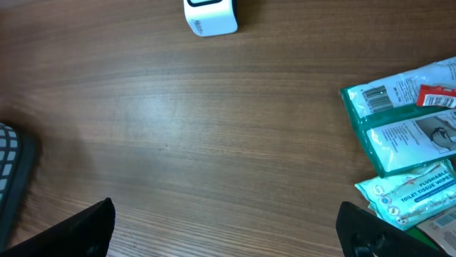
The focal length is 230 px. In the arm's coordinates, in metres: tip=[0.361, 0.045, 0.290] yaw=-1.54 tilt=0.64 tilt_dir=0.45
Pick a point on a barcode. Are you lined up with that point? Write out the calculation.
Barcode: pixel (375, 96)
Going straight down, the gripper lands at: (279, 175)
Offset right in the picture: about 0.142 m
Offset up in the picture: about 0.115 m
Picture right, in the arm's axes = (cos(yaw), sin(yaw)) = (cos(-1.54), sin(-1.54)) = (0.031, -1.000)
Picture up, in the arm's axes = (-sin(yaw), cos(yaw)) = (1.000, 0.031)
Move = offset right * picture right + offset up * picture up = 0.142 * (0.031, -1.000) + 0.115 * (1.000, 0.031) = (0.119, -0.138) m
New position = tip + move = (0.361, 0.045) + (0.119, -0.138) = (0.480, -0.093) m
Length of the move = sqrt(0.119^2 + (-0.138)^2) = 0.182 m
Lined up (within 0.02 m)? 0.182 >= 0.02, so no
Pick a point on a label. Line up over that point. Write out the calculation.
Label: pixel (410, 142)
Going straight down, the gripper lands at: (279, 175)
Offset right in the picture: about 0.172 m
Offset up in the picture: about 0.048 m
Picture right, in the arm's axes = (cos(yaw), sin(yaw)) = (cos(-1.54), sin(-1.54)) = (0.031, -1.000)
Picture up, in the arm's axes = (-sin(yaw), cos(yaw)) = (1.000, 0.031)
Move = offset right * picture right + offset up * picture up = 0.172 * (0.031, -1.000) + 0.048 * (1.000, 0.031) = (0.053, -0.171) m
New position = tip + move = (0.361, 0.045) + (0.053, -0.171) = (0.414, -0.126) m
Length of the move = sqrt(0.053^2 + (-0.171)^2) = 0.179 m
Lined up before the move (within 0.02 m)? 0.179 >= 0.02, so no
